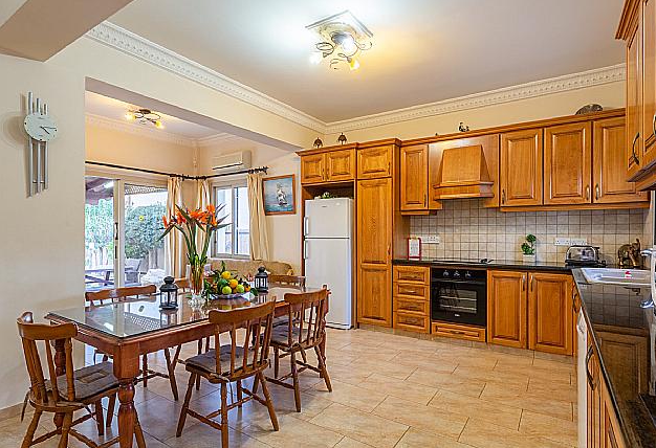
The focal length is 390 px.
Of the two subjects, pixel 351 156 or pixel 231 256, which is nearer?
pixel 351 156

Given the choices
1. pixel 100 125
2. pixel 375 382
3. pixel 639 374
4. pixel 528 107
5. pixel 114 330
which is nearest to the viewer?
pixel 639 374

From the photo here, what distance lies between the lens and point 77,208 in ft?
9.79

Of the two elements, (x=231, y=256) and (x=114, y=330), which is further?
(x=231, y=256)

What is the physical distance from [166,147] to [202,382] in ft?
14.7

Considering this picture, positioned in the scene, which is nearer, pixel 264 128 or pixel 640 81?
pixel 640 81

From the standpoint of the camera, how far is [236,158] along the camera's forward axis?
6418 mm

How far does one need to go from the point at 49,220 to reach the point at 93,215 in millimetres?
3333

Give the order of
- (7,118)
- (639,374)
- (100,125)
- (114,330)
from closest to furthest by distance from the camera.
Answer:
(639,374), (114,330), (7,118), (100,125)

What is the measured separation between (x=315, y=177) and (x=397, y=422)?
11.7 feet

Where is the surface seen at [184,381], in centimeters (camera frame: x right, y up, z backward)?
(-123, -136, -334)

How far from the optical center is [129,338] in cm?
195

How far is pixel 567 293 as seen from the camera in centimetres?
380

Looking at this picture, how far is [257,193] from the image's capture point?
6182 millimetres

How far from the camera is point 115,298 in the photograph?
3178 mm

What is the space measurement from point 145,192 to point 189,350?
3.29m

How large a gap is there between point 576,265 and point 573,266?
0.05m

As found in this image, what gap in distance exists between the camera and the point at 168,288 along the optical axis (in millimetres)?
2701

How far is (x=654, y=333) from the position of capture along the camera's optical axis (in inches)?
55.8

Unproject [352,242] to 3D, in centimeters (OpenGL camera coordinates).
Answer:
(32, -24, -517)

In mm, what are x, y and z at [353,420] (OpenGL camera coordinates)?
(173, -1330, -2635)

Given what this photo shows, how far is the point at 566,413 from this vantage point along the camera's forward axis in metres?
2.73

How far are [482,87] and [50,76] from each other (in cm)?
417
